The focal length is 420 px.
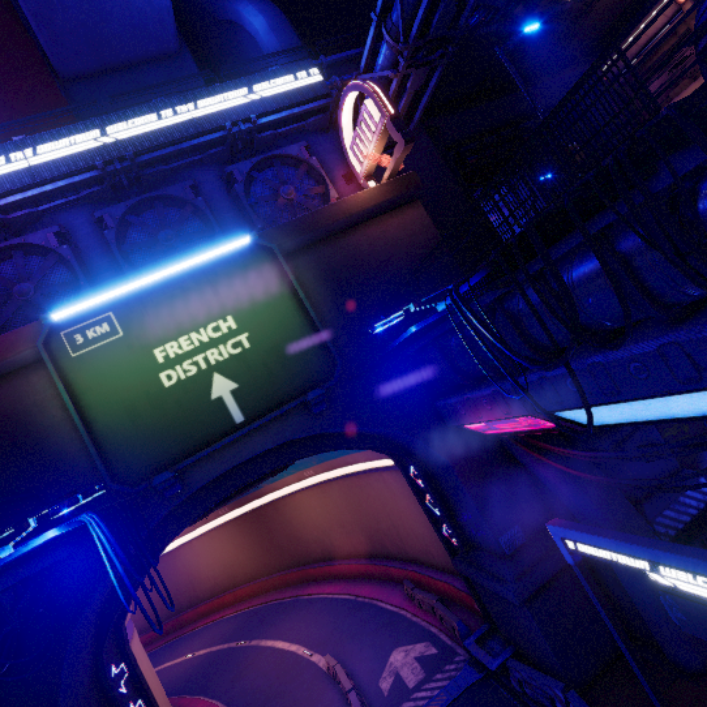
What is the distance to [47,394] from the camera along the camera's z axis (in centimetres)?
1244

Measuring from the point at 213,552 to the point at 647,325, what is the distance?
4551 cm

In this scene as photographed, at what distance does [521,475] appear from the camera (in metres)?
15.3

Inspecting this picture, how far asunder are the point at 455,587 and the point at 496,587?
294 inches

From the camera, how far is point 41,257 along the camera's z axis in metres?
15.7

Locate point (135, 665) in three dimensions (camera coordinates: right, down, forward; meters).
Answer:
(-8.05, 11.52, 15.18)

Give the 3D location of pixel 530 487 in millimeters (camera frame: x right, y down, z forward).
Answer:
(6466, 4901, 15242)

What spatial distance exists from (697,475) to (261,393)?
436 inches

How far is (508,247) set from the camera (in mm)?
5528

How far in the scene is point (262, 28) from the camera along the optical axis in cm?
2270

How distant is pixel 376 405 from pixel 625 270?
9267 millimetres

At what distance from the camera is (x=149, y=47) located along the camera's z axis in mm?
25768

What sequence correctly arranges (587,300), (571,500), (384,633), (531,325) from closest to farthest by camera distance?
(587,300) < (531,325) < (571,500) < (384,633)

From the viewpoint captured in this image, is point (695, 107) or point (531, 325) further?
point (531, 325)

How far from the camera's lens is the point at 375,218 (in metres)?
16.4

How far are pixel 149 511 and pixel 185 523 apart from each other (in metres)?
2.76

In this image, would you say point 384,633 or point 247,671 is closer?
point 384,633

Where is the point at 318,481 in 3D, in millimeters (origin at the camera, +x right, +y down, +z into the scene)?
(-2712, 10123, 32665)

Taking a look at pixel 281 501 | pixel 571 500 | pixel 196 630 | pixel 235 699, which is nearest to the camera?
pixel 571 500

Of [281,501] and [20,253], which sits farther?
[281,501]

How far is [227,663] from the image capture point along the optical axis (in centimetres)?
3012

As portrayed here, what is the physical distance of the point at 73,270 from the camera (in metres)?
15.8

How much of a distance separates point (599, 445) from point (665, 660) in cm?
680
